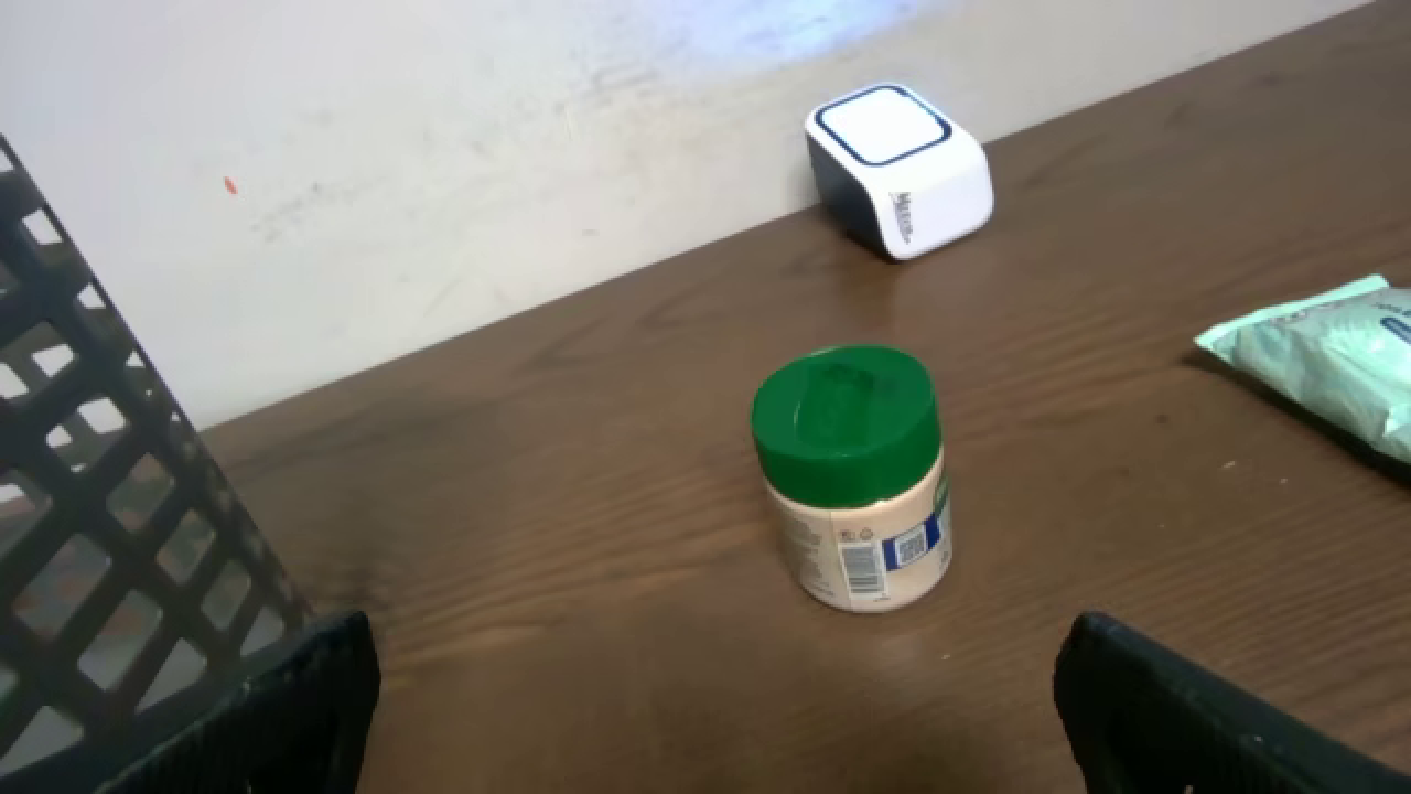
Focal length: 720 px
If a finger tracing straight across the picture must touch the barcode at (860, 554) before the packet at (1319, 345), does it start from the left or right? left
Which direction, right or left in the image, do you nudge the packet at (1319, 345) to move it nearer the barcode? left
